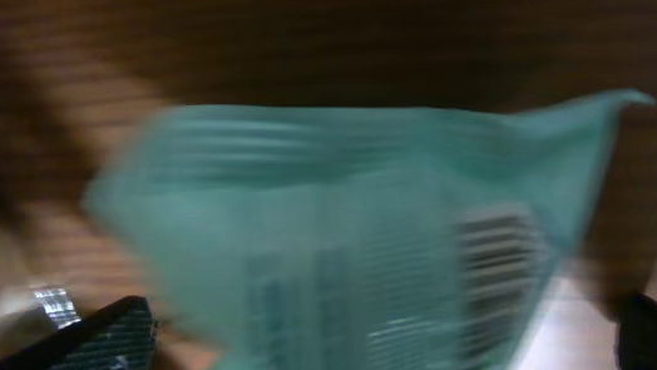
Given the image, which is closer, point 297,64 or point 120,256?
point 297,64

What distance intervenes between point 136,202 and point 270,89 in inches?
1.83

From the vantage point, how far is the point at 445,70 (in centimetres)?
6.8

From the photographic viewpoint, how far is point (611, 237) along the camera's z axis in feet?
0.273

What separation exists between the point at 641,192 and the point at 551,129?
0.95 inches

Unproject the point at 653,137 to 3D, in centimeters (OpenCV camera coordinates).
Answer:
(5.8, -0.9, 6.9)

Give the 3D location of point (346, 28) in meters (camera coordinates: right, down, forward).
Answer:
(0.003, -0.026, 0.067)

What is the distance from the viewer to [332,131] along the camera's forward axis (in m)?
0.080

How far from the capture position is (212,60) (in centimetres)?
7.4

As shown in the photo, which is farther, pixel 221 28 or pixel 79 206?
pixel 79 206

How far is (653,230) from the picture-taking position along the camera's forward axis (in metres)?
0.081

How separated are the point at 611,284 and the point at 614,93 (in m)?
0.049

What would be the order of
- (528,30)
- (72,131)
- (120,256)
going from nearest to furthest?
(528,30), (72,131), (120,256)

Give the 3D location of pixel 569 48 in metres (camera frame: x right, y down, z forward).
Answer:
(0.039, -0.022, 0.063)

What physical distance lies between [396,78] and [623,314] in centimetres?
7.4

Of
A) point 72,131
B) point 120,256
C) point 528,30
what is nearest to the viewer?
point 528,30

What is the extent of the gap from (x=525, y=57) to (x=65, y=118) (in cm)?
9.0

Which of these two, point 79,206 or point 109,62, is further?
point 79,206

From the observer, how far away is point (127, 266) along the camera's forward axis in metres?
0.113

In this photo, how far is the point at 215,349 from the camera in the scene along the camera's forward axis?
5.09 inches

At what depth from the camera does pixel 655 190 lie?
0.075 m

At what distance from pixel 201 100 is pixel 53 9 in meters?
0.029

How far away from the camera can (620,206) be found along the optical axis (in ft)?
0.258
